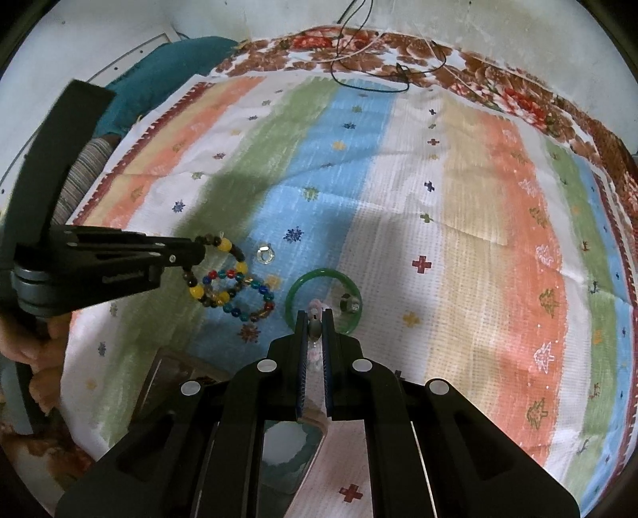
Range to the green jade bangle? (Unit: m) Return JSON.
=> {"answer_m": 0.218}
